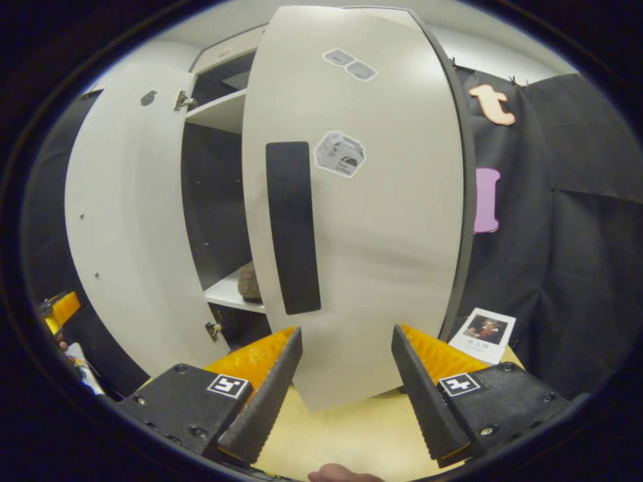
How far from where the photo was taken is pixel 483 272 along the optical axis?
2.608 feet

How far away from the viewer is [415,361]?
86mm

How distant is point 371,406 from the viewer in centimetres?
35.7

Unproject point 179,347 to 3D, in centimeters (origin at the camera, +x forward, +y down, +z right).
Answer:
(30.6, 23.6, -29.4)

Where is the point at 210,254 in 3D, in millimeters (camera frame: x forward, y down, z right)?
(463, 35, -266)

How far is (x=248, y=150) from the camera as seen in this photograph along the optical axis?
16.3 centimetres

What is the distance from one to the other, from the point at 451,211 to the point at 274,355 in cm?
24.7

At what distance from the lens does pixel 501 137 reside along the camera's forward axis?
0.585 meters

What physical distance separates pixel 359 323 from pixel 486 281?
3.121 feet

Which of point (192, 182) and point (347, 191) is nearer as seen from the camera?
point (347, 191)

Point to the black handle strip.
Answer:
[294, 227]

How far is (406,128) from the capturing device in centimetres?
18.6

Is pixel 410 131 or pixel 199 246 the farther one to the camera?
pixel 199 246

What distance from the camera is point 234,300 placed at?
39.9 centimetres

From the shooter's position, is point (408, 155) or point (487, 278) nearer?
point (408, 155)

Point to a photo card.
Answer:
[485,328]

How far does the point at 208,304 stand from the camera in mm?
427

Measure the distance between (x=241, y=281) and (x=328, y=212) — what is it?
27.3cm

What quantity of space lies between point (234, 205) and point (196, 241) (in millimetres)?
184
